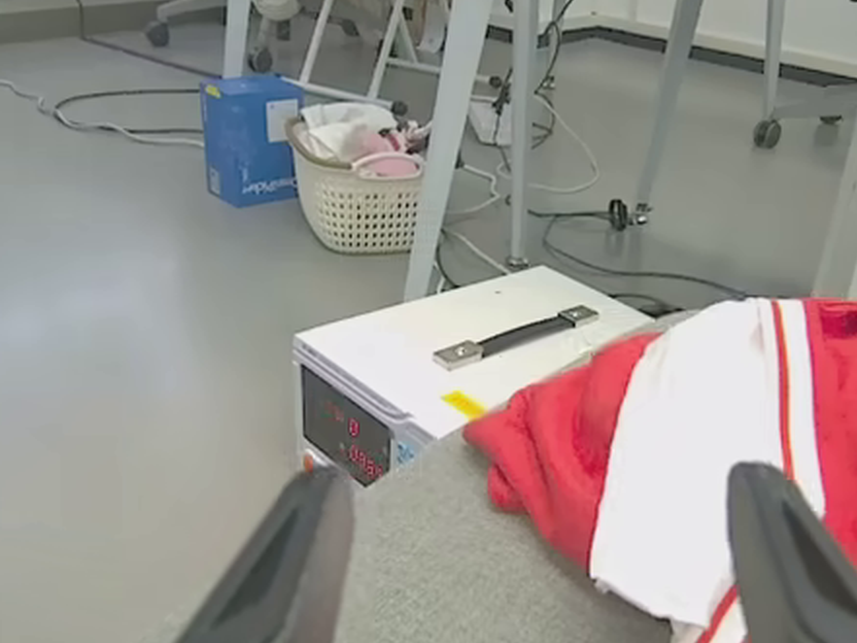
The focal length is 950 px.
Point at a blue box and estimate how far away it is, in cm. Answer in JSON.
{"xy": [253, 101], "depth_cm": 160.6}
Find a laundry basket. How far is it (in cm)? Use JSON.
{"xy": [356, 208], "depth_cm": 147.5}
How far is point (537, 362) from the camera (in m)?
0.896
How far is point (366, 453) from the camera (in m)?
0.879
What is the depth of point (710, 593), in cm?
28.2
